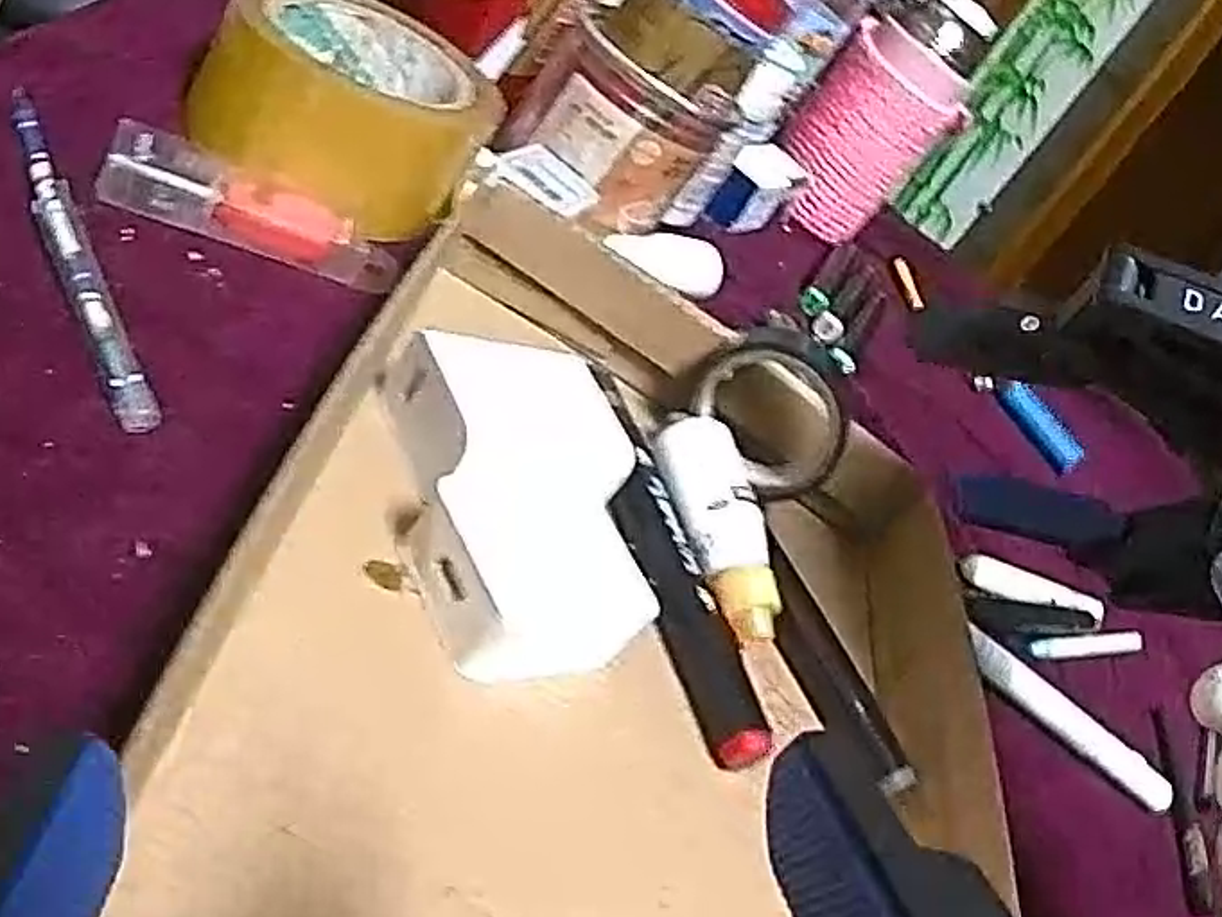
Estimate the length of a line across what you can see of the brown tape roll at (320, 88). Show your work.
True size: about 9.8 cm
Opposite edges: (215, 34), (467, 169)
Apparent size = sqrt((467 - 215)^2 + (169 - 34)^2) = 286 px
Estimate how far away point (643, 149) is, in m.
0.427
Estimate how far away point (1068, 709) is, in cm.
38.4
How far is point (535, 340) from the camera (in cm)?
38.1
